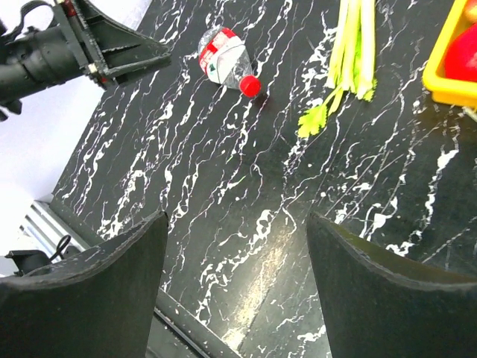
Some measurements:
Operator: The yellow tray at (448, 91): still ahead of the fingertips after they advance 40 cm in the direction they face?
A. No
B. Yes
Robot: A
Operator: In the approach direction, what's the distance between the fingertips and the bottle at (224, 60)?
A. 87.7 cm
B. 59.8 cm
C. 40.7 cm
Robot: C
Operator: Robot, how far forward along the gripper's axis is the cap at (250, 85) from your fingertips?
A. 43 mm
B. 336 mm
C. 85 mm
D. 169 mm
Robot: B
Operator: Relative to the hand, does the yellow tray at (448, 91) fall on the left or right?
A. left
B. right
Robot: B
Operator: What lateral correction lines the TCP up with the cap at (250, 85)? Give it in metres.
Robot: right: 0.018 m
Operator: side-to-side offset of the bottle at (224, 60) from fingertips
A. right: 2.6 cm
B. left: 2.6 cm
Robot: B
